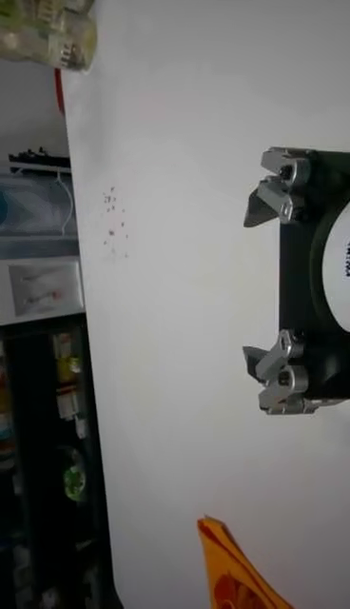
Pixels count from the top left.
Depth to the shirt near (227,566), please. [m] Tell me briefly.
From where the picture was taken, the shirt near (227,566) is about 0.389 m away.
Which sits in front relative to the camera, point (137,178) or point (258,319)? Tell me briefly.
Comparing how far point (137,178) and point (258,319) are from the camera, the nearer is point (258,319).
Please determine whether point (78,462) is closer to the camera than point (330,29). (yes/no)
no
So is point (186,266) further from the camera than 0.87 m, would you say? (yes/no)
no
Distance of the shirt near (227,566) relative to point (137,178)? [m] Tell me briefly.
The distance of point (137,178) from the shirt near (227,566) is about 0.523 m.
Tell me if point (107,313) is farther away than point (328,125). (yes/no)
yes
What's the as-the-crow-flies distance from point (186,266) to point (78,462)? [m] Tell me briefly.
Measured point to point, point (186,266) and point (78,462) are 1.890 m apart.
